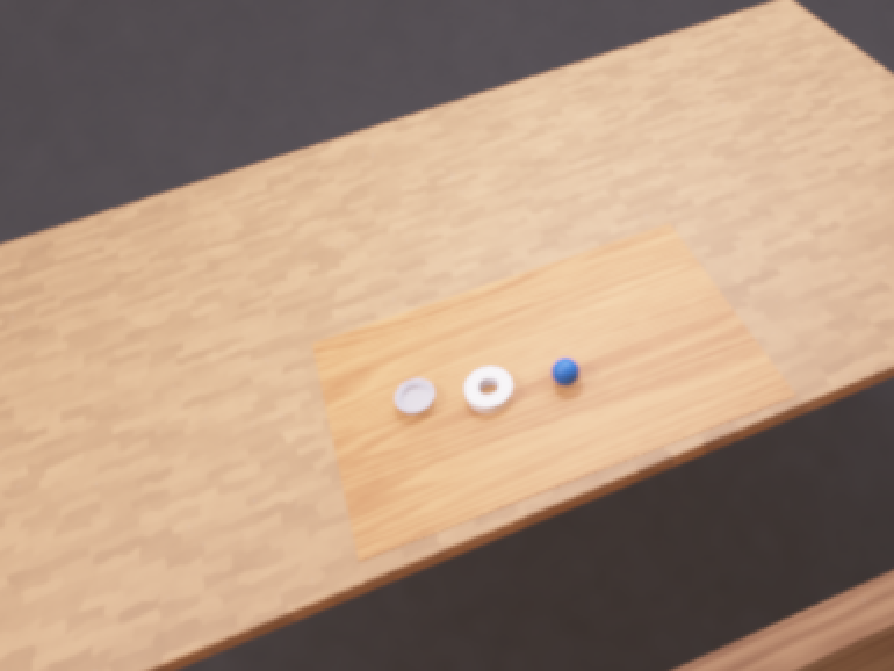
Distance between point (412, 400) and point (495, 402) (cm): 12
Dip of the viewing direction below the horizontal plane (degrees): 50
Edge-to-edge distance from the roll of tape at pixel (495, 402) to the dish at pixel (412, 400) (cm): 4
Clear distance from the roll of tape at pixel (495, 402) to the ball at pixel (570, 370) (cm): 6
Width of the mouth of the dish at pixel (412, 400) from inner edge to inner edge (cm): 5
